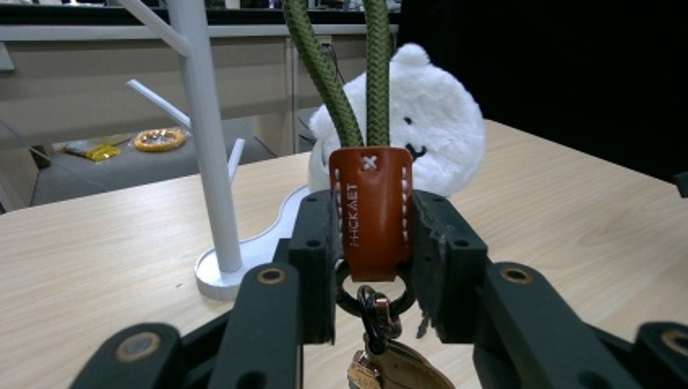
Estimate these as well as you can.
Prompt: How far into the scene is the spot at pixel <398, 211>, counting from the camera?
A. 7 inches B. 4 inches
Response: B. 4 inches

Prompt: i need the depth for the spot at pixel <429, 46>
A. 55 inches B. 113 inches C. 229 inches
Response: A. 55 inches

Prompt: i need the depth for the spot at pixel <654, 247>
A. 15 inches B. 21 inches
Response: A. 15 inches

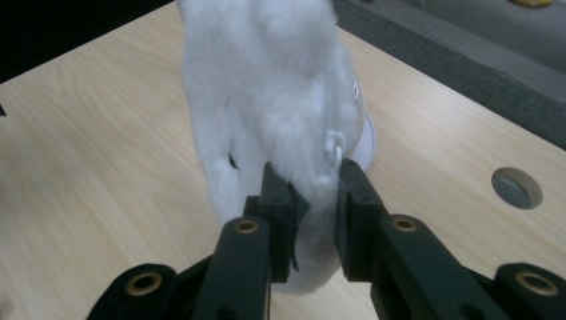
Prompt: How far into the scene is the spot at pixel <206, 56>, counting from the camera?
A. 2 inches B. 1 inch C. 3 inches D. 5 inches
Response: D. 5 inches

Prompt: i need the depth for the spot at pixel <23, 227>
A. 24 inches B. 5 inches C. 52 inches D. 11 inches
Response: D. 11 inches

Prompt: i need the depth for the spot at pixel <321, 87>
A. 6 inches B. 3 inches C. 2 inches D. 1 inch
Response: B. 3 inches

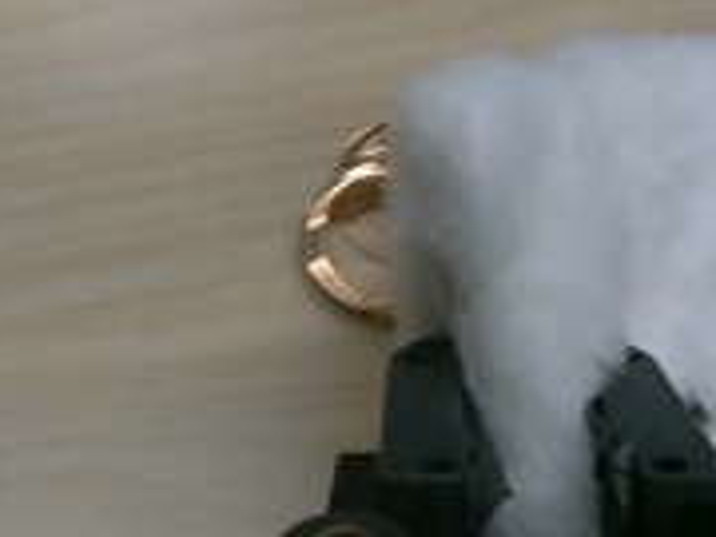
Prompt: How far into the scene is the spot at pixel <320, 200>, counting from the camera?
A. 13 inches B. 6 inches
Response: B. 6 inches

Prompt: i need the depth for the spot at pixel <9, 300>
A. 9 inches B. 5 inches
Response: B. 5 inches

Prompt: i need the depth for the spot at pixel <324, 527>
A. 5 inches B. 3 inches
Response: B. 3 inches

